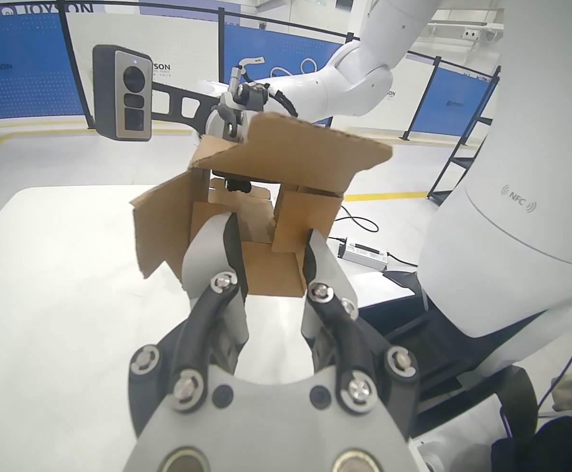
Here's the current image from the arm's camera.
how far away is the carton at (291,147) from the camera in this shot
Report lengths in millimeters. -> About 71 millimeters.
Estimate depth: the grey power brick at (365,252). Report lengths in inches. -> About 52.5 inches.
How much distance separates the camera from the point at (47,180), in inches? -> About 59.1 inches.
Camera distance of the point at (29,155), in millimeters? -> About 1725 millimeters.
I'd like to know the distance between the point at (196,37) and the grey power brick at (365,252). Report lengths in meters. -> About 2.582 meters.
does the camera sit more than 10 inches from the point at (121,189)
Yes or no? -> Yes.
